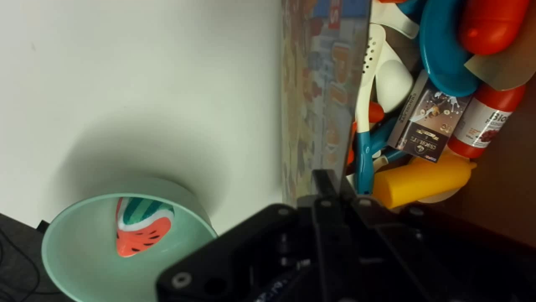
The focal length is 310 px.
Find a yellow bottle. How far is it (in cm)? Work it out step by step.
Pixel: (406, 183)
Opposite edges: (373, 192), (473, 162)
Apparent size = √((473 − 373)² + (192 − 162)²) = 104 px
Actual size ≈ 10.2 cm
Depth = focal length × actual size / apparent size = 310 × 10.2 / 104 = 30.4 cm
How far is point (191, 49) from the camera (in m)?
0.29
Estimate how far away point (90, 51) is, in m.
0.29
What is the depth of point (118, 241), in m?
0.35
